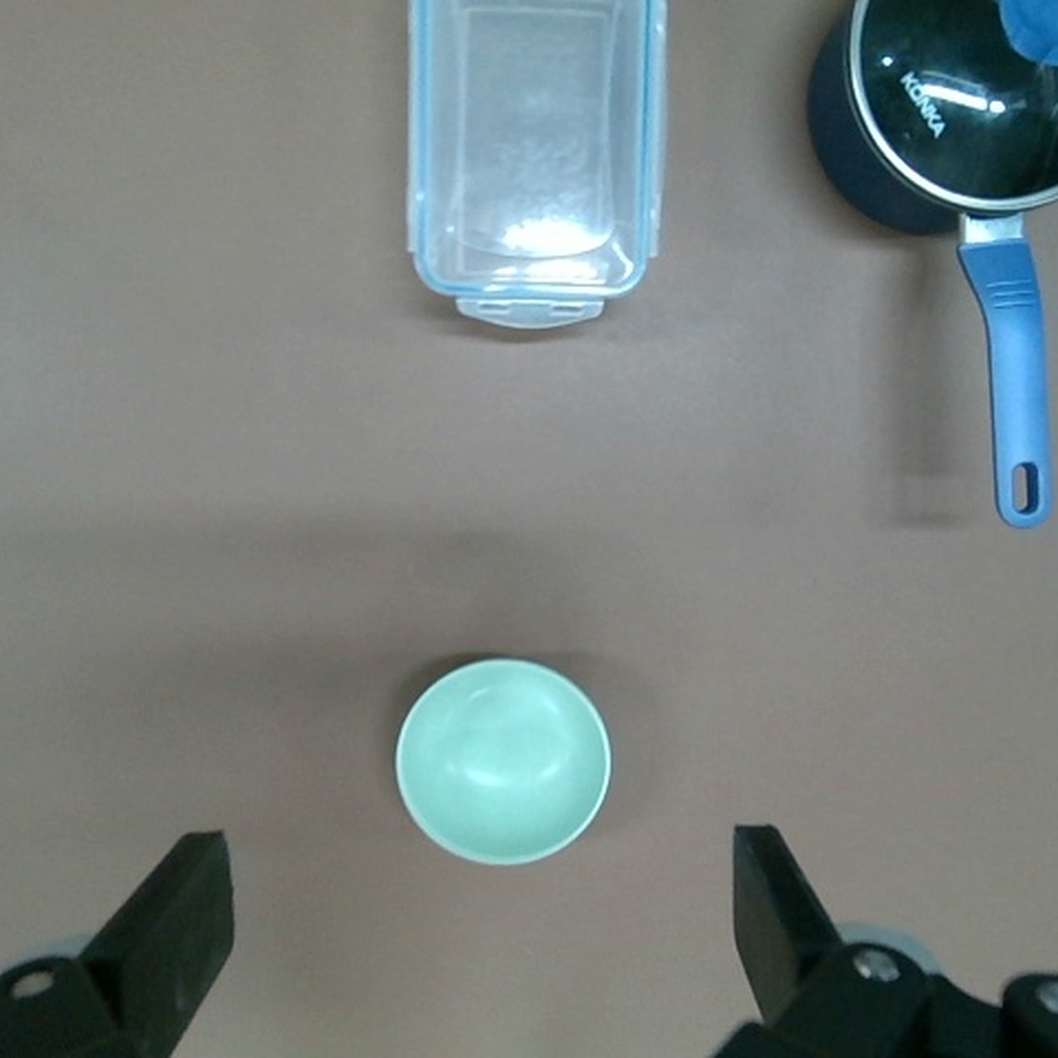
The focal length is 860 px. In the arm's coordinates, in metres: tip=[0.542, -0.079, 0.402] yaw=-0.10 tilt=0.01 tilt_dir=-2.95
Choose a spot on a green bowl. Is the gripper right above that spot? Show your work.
Green bowl: pixel (505, 763)
Going straight down, the gripper lands at: (523, 548)
Offset right in the picture ≈ -0.014 m
Offset up in the picture ≈ -0.146 m
Picture right, in the arm's axes = (cos(yaw), sin(yaw)) = (cos(-0.10), sin(-0.10)) = (0.995, -0.100)
Picture up, in the arm's axes = (-sin(yaw), cos(yaw)) = (0.100, 0.995)
Move = offset right · picture right + offset up · picture up = -0.014 · (0.995, -0.100) + (-0.146) · (0.100, 0.995) = (-0.029, -0.144) m
New position = tip + move = (0.542, -0.079) + (-0.029, -0.144) = (0.513, -0.223) m
Distance to move = √((-0.029)² + (-0.144)²) = 0.147 m
Lined up (within 0.02 m)? 0.147 ≥ 0.02, so no
